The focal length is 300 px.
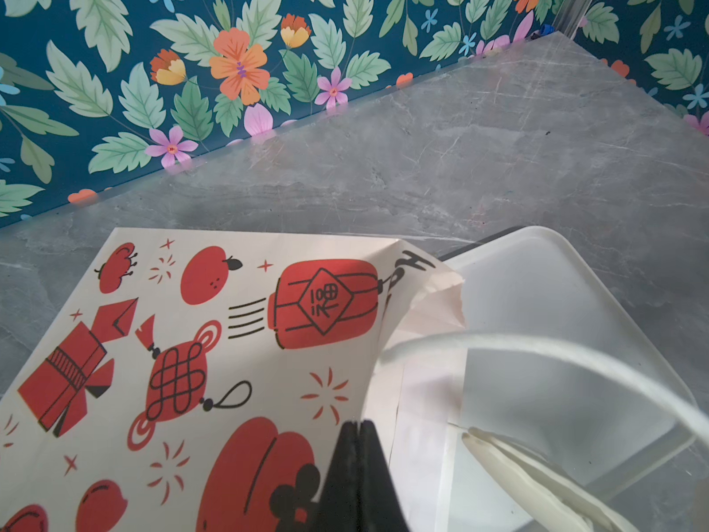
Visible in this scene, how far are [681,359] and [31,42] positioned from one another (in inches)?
26.98

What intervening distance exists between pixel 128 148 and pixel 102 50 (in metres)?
0.107

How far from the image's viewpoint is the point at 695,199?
364mm

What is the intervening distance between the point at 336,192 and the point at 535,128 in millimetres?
306

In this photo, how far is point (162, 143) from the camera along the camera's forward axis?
0.407 meters

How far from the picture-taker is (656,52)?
476 millimetres

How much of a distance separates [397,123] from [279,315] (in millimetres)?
370

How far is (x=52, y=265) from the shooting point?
0.346 meters

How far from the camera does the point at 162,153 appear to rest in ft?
1.367

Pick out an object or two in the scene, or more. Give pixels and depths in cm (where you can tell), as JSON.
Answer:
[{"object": "paper bag", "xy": [183, 345], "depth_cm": 17.5}, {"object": "white cord handle", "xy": [597, 359]}]

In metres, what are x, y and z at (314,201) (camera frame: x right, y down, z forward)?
(-0.050, -0.076, 0.378)

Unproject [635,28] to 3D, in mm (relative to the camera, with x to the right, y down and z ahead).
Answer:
(466, -366, 487)

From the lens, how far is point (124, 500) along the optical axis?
0.135 metres

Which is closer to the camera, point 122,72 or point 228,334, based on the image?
point 228,334

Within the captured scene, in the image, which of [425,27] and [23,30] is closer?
[23,30]

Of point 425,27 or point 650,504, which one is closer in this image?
point 650,504

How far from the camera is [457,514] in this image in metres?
0.228

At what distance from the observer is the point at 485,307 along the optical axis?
30.4 cm
